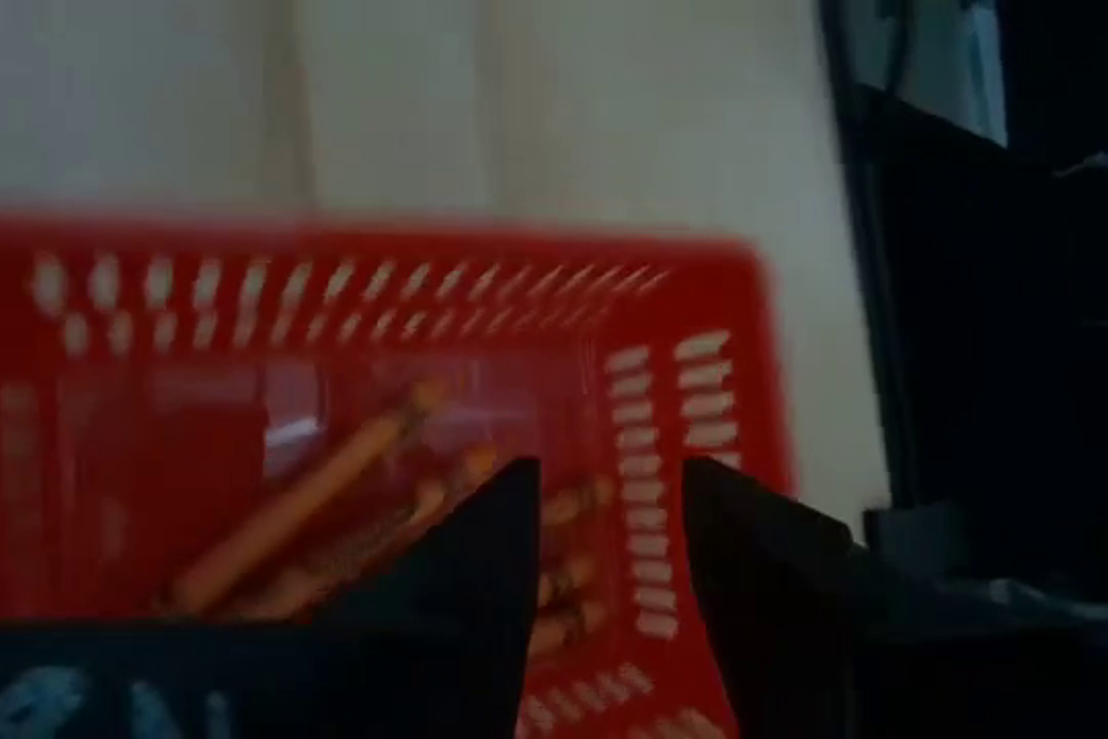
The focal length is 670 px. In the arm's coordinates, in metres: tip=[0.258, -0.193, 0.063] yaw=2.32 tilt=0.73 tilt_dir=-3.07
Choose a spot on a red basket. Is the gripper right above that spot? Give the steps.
Red basket: at (140, 358)
Going straight down, the gripper lands at: (470, 498)
Gap right in the image ≈ -0.075 m
Gap up in the image ≈ 0.028 m
Image right, in the arm's axes = (cos(yaw), sin(yaw)) = (cos(2.32), sin(2.32)) = (-0.681, 0.732)
Image up, in the arm's axes = (-sin(yaw), cos(yaw)) = (-0.732, -0.681)
Move = gap right · image right + gap up · image up = -0.075 · (-0.681, 0.732) + 0.028 · (-0.732, -0.681) = (0.031, -0.074) m
New position = tip + move = (0.258, -0.193) + (0.031, -0.074) = (0.289, -0.267) m
Length of the move = √(0.031² + (-0.074)²) = 0.080 m
Lined up (within 0.02 m)? 0.080 ≥ 0.02, so no
